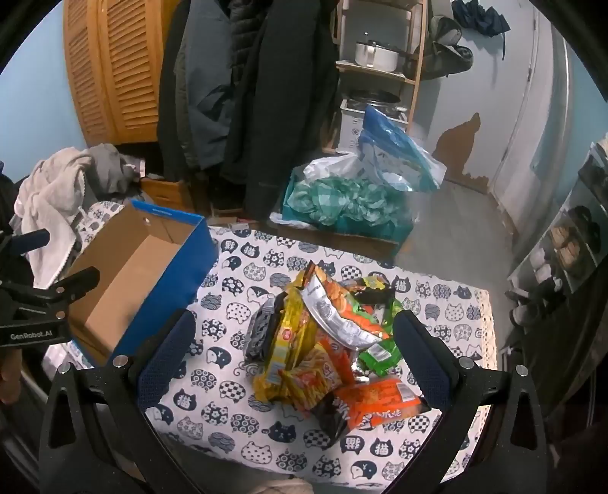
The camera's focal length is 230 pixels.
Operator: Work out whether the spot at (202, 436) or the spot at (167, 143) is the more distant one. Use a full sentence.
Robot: In terms of distance to the camera, between the spot at (202, 436) and the spot at (167, 143) the larger belongs to the spot at (167, 143).
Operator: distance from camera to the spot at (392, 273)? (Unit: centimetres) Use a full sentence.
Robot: Measured from the camera, the spot at (392, 273) is 43.5 cm away.
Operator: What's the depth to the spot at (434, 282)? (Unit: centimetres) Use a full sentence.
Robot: In camera coordinates, the spot at (434, 282) has a depth of 41.5 cm.
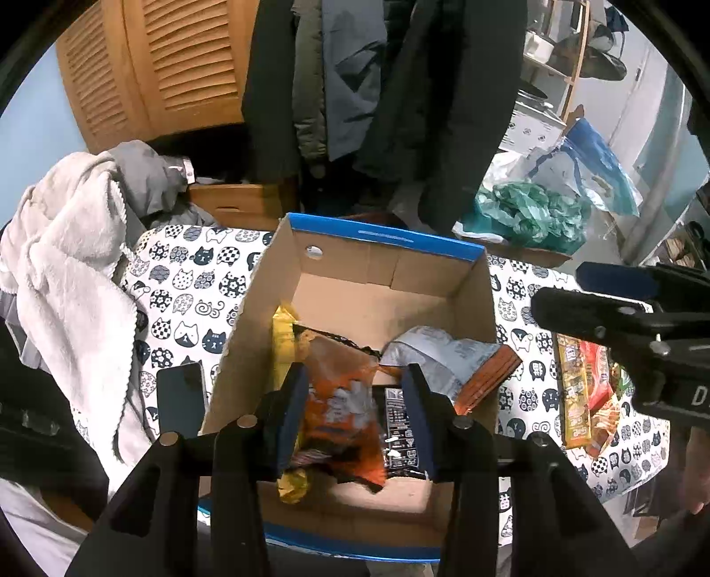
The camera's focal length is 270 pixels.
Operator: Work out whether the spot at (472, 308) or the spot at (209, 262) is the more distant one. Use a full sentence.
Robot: In terms of distance to the camera, between the spot at (472, 308) and the spot at (209, 262) the larger belongs to the spot at (209, 262).
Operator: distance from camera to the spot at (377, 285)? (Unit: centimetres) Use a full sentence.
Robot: Measured from the camera, the spot at (377, 285) is 37.4 cm away.
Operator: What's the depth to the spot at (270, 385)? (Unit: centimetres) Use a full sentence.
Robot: In camera coordinates, the spot at (270, 385) has a depth of 29.2 cm.
